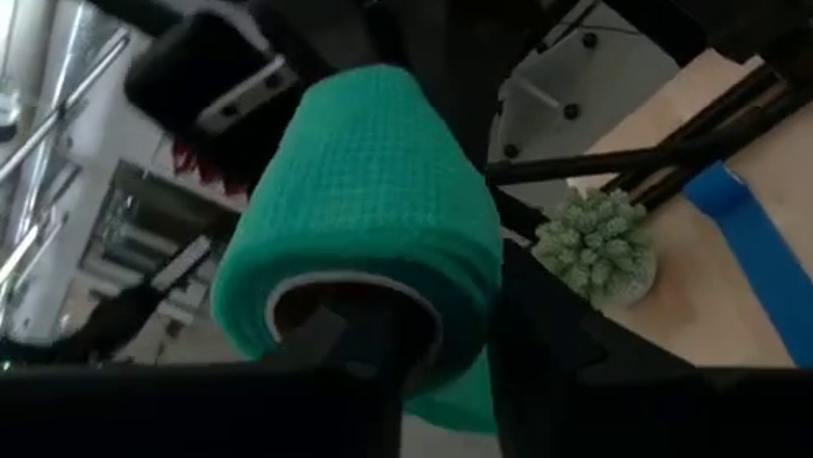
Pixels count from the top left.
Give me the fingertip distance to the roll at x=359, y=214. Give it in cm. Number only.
3.1
